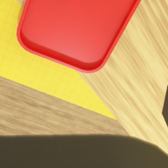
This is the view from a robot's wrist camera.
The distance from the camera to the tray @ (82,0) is 34 cm.
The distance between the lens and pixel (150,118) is 47 cm.
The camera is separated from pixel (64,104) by 147 cm.
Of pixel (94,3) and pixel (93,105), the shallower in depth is pixel (94,3).
